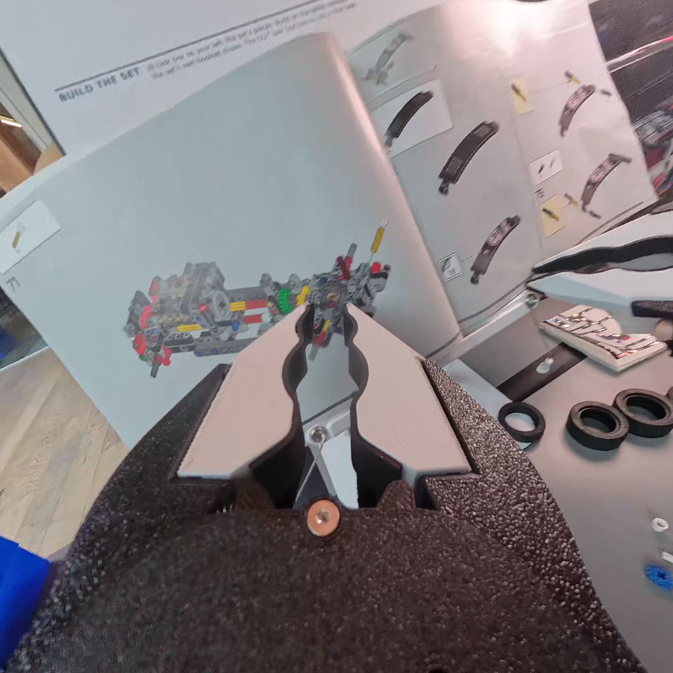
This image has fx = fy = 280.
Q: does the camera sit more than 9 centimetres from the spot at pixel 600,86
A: Yes
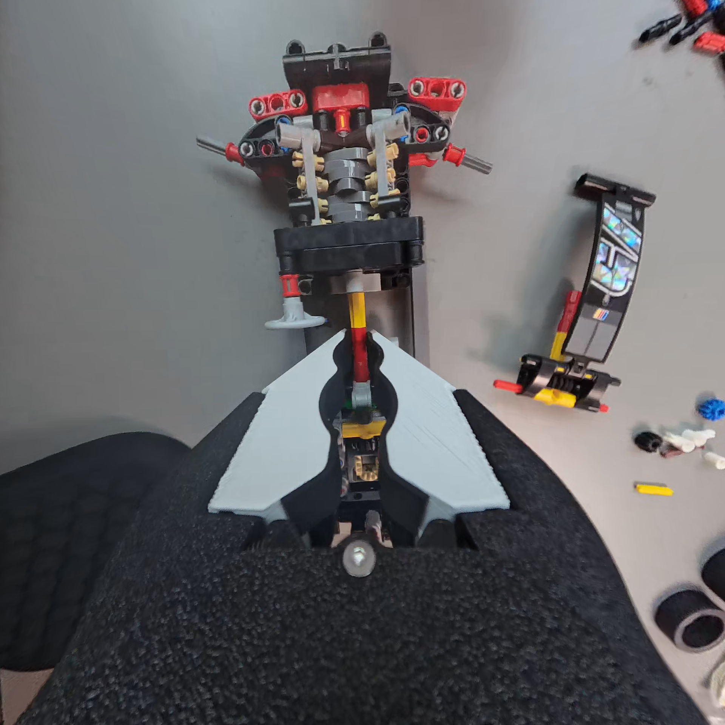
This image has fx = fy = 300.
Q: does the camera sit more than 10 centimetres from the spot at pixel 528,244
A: Yes
